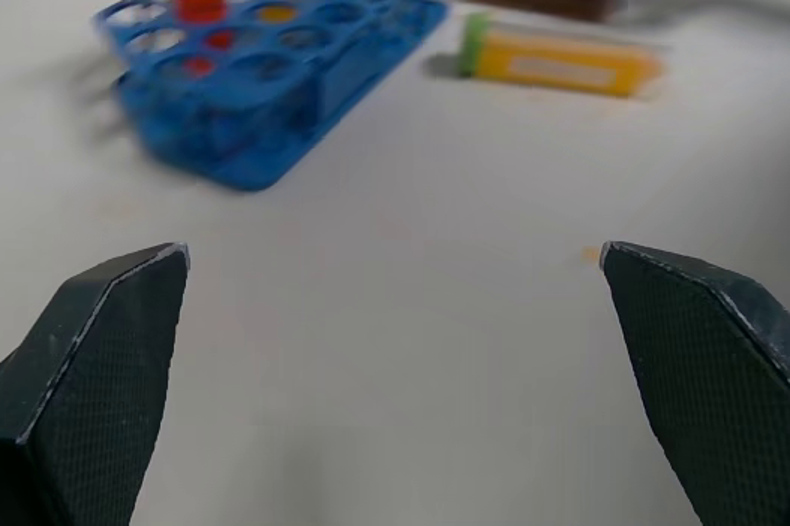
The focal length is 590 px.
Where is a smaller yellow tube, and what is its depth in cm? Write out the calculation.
Location: (508, 53)
Endpoints: (463, 42), (655, 77)
Size in the image = √((655 - 463)² + (77 - 42)²) = 195 px
Actual size ≈ 10.9 cm
Depth = focal length × actual size / size in the image = 590 × 10.9 / 195 = 33.0 cm
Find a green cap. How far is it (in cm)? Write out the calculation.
Location: (478, 23)
Endpoints: (464, 76), (480, 12)
Size in the image = √((480 - 464)² + (76 - 12)²) = 66 px
Actual size ≈ 3.7 cm
Depth = focal length × actual size / size in the image = 590 × 3.7 / 66 = 33.1 cm
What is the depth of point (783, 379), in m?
0.06
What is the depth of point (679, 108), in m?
0.32
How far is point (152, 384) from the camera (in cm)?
8.3
